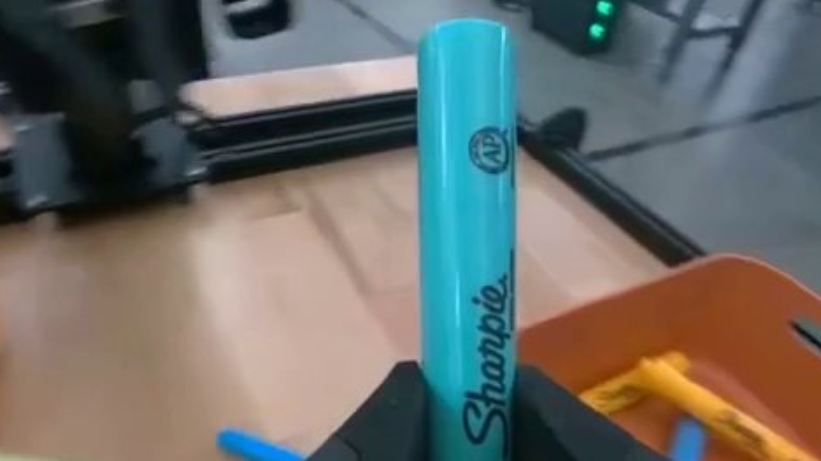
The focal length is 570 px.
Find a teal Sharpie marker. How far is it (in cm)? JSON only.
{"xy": [485, 297], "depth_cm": 10.9}
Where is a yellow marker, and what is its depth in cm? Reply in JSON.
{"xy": [655, 375], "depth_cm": 33.2}
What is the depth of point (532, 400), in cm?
8.8
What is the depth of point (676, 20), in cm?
320.1
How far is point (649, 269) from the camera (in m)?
0.45
